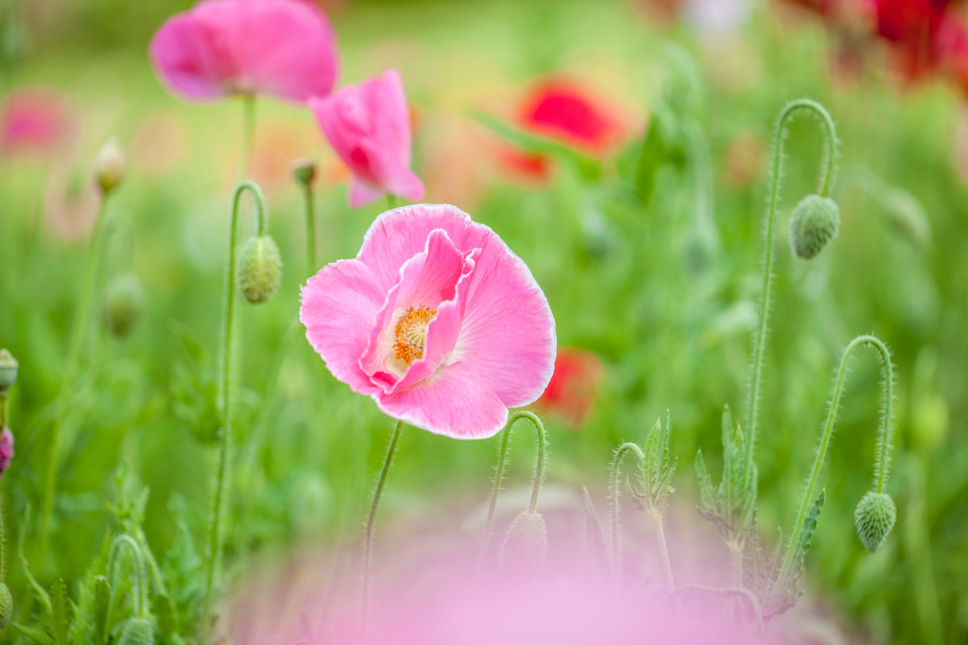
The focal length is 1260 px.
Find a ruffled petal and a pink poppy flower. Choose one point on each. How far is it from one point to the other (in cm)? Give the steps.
Ruffled petal: pixel (448, 404), depth ≈ 33.8 cm
Pink poppy flower: pixel (433, 322), depth ≈ 33.3 cm
Offset in the image plane ≈ 2.2 cm
Depth offset = 33.8 − 33.3 = 0.5 cm
Straight-line distance = √(offset in the image plane² + depth offset²) = √(2.2² + 0.5²) = 2.3 cm
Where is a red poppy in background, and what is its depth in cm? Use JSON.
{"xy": [572, 387], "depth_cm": 63.5}
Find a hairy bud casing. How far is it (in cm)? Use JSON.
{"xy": [525, 548], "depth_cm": 35.2}
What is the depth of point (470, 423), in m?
0.333
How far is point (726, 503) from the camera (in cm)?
36.4
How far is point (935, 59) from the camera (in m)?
0.724
